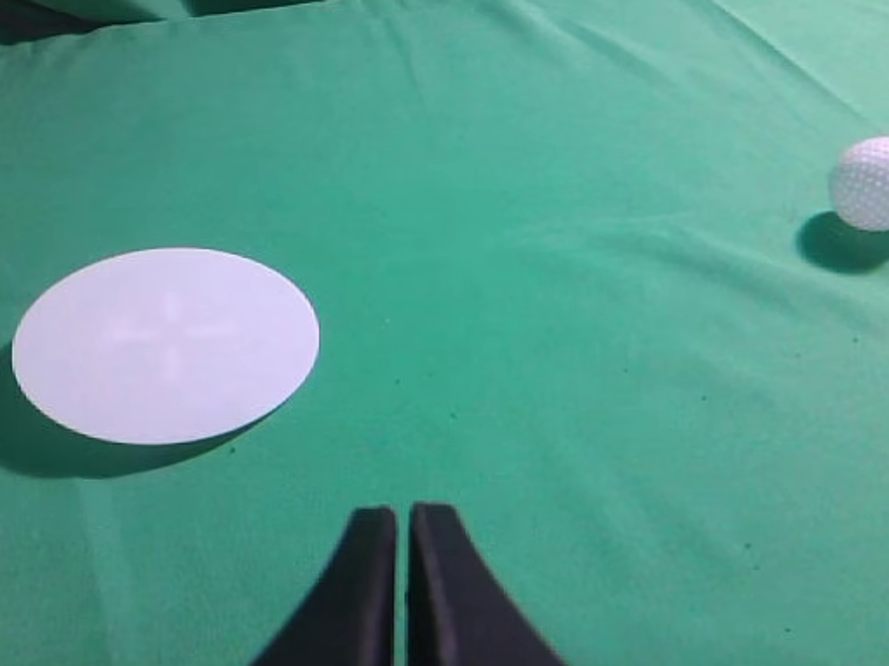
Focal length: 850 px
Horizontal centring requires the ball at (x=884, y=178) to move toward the left.
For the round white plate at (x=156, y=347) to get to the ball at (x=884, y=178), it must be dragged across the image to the right.
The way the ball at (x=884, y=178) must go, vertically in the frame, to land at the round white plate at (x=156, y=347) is down.
